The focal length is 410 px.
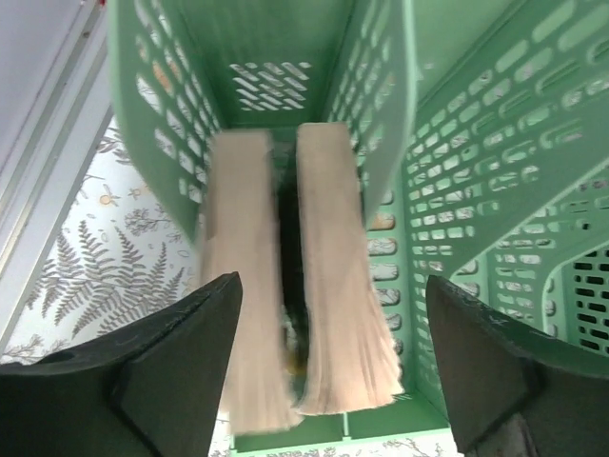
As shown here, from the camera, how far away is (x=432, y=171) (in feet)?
1.02

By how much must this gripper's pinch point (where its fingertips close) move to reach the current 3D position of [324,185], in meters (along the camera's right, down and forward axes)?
(-0.001, -0.039, 0.030)

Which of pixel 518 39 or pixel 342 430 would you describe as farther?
pixel 342 430

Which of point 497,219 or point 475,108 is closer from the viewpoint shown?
point 497,219

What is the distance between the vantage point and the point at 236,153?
7.09 inches

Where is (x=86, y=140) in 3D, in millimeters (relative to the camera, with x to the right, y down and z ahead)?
(-199, -81, 391)

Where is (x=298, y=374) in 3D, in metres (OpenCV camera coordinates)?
(-0.003, 0.065, 0.181)

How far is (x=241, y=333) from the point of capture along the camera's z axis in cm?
17.2

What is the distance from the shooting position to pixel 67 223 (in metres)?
0.38

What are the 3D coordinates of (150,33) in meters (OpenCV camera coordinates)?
(-0.051, -0.065, 0.141)

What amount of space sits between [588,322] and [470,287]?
0.11 metres

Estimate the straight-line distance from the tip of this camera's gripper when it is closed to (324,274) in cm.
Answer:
2.7

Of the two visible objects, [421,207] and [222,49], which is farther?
[421,207]

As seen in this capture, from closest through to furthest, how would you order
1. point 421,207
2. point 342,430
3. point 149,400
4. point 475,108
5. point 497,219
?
point 149,400, point 497,219, point 475,108, point 342,430, point 421,207

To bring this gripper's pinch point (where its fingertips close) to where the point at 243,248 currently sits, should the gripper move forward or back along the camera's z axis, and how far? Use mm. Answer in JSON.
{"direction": "forward", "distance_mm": 28}

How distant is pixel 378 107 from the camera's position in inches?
5.90

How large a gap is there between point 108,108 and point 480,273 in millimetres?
383

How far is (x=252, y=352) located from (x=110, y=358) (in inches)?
3.96

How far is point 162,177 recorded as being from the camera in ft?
0.48

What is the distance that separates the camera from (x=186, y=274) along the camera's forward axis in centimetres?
37.7

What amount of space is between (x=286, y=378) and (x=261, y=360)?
0.02 meters

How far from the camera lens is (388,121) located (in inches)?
5.45

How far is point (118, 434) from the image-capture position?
7.1cm

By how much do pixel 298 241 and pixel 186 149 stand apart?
61 mm

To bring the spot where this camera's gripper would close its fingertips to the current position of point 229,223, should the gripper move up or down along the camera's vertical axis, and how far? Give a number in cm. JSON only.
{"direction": "up", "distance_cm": 2.3}

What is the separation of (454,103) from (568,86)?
0.11 m

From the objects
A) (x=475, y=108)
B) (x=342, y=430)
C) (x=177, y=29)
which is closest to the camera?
(x=177, y=29)
